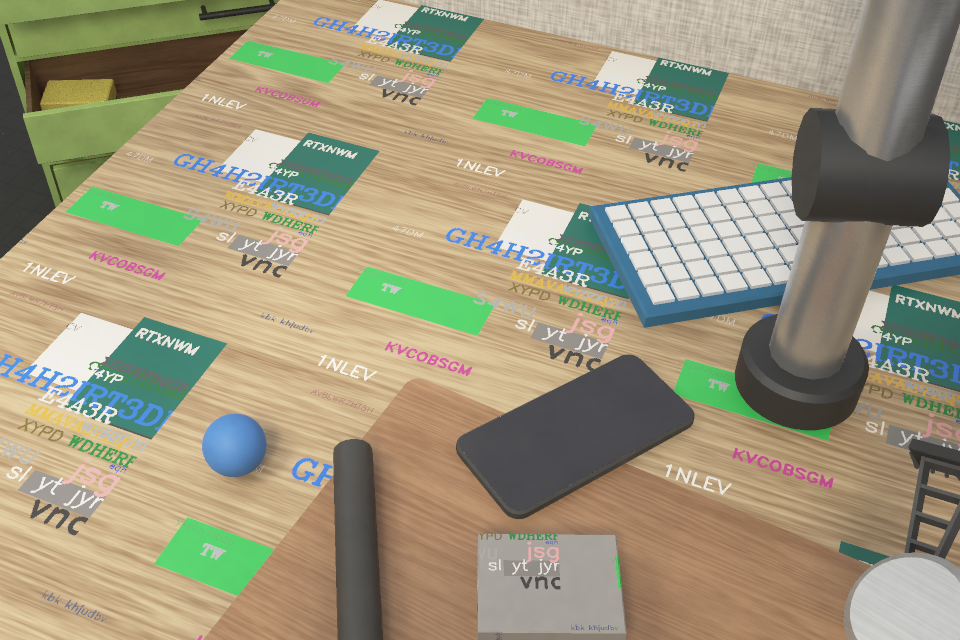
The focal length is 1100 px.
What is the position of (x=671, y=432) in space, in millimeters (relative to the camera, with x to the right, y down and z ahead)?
(125, 74, 723)

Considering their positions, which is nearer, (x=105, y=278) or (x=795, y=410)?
(x=795, y=410)

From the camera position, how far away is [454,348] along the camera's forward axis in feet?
2.57

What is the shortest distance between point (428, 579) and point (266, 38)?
0.63 m

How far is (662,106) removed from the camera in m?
1.01

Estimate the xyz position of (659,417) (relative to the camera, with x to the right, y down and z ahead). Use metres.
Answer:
(0.119, 0.065, 0.731)

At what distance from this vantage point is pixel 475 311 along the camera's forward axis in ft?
2.66

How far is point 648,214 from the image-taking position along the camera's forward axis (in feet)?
2.85

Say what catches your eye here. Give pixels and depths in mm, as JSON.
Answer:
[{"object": "ball", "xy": [234, 445], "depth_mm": 674}, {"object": "phone", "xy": [573, 435], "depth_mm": 718}]

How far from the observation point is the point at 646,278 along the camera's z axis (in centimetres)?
81.5

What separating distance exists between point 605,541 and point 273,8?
713 millimetres

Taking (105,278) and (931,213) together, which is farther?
(105,278)

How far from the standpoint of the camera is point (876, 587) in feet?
1.46

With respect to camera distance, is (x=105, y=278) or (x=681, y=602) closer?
(x=681, y=602)

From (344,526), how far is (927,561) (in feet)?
1.09

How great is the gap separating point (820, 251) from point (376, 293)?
32.7 centimetres

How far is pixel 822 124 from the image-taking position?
60.6 cm

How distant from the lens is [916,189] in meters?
0.60
